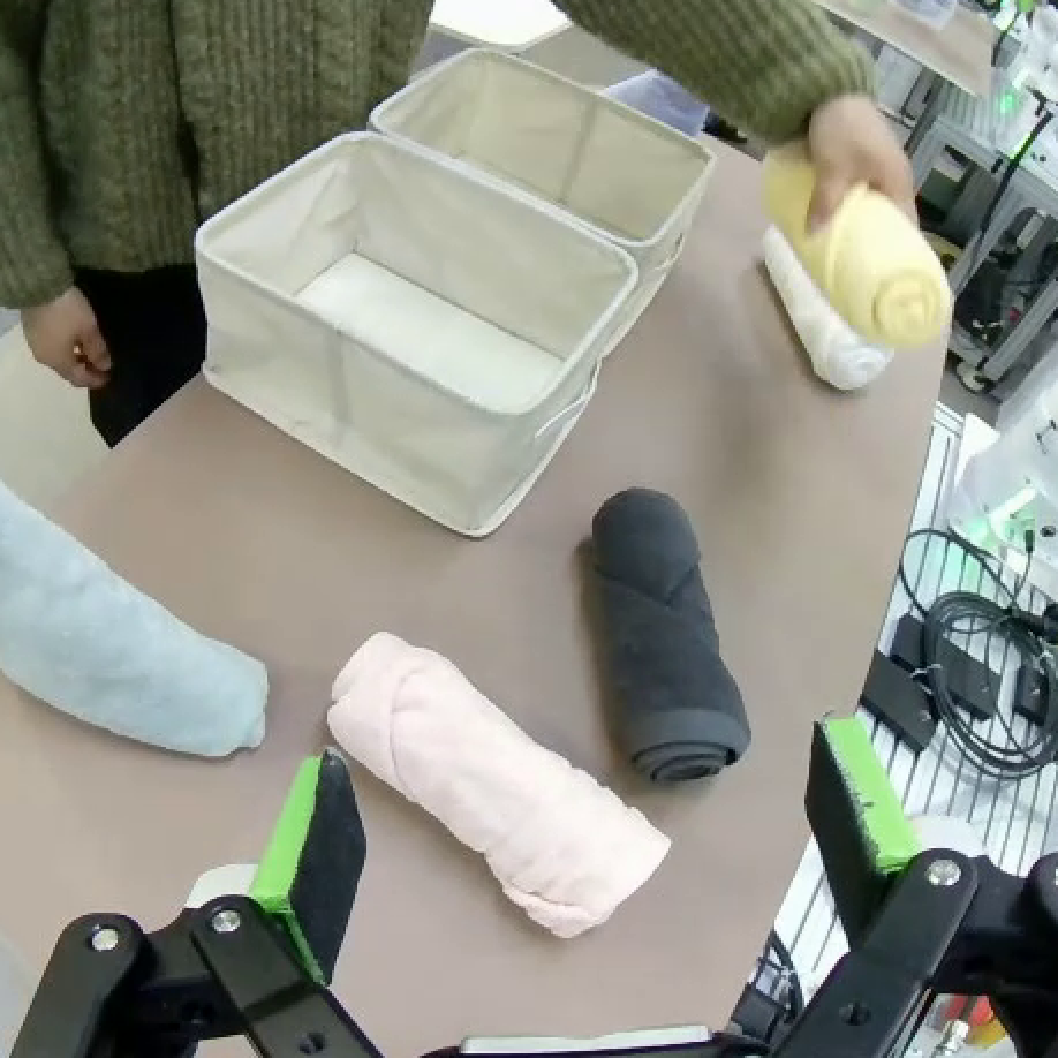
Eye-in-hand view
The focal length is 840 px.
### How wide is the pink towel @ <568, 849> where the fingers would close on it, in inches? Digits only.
2.8

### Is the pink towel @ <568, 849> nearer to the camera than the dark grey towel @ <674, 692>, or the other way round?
pink towel

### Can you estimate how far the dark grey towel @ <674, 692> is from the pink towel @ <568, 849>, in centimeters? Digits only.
12.5

